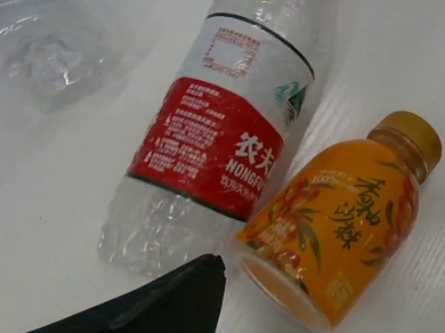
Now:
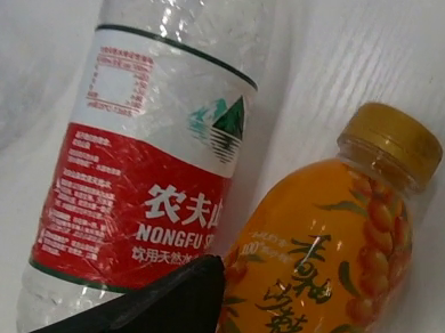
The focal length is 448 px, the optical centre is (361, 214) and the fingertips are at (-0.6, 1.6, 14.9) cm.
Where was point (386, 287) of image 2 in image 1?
[404, 233]
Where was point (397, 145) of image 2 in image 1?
[420, 139]
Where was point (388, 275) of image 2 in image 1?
[407, 224]
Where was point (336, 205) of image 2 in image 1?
[388, 164]
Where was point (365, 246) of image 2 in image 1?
[403, 196]
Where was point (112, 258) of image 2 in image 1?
[206, 179]
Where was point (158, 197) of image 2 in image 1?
[245, 142]
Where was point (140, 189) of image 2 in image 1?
[236, 133]
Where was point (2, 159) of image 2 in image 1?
[76, 107]
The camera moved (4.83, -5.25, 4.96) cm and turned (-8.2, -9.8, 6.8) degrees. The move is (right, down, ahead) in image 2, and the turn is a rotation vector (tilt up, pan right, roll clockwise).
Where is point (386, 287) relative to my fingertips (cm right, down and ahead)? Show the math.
In image 1: (404, 233)
Lens distortion: small
Without the rotation = (404, 233) rotated by (8.2, 9.8, -6.8) degrees = (482, 158)
Shift in y = 158 − 287 = -129 px
Pixels from centre = 158 − 214 = -56 px
Depth = (focal length × move down − pixels from centre × move ahead) ÷ shift = (448 × (-5.25) − (-56) × 4.96) ÷ (-129) = (-2352 − (-277.76)) ÷ (-129) = -2074.24 ÷ (-129) = 16.1 cm
Right of the camera = (x − centre x) × depth ÷ focal length = (386 − 361) × 16.1 ÷ 448 = 0.9 cm
Down from the camera = (y − centre y) × depth ÷ focal length = (287 − 214) × 16.1 ÷ 448 = 2.6 cm
From the fingertips = (right, down, depth) − fingertips = (0.9, 2.6, 16.1) − (-0.6, 1.6, 14.9) = (1.5, 1.0, 1.2) cm
Between the fingers? maybe
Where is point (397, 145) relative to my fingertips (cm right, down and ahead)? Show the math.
In image 1: (420, 139)
Lens distortion: small
Without the rotation = (420, 139) rotated by (8.2, 9.8, -6.8) degrees = (490, 55)
Shift in x = 490 − 397 = 93 px
Pixels from centre = 490 − 361 = 129 px
Depth = (focal length × move right − pixels from centre × move ahead) ÷ shift = (448 × 4.83 − 129 × 4.96) ÷ 93 = (2163.84 − 639.84) ÷ 93 = 1524 ÷ 93 = 16.4 cm
Right of the camera = (x − centre x) × depth ÷ focal length = (397 − 361) × 16.4 ÷ 448 = 1.3 cm
Down from the camera = (y − centre y) × depth ÷ focal length = (145 − 214) × 16.4 ÷ 448 = -2.5 cm
From the fingertips = (right, down, depth) − fingertips = (1.3, -2.5, 16.4) − (-0.6, 1.6, 14.9) = (1.9, -4.1, 1.5) cm
Between the fingers? no
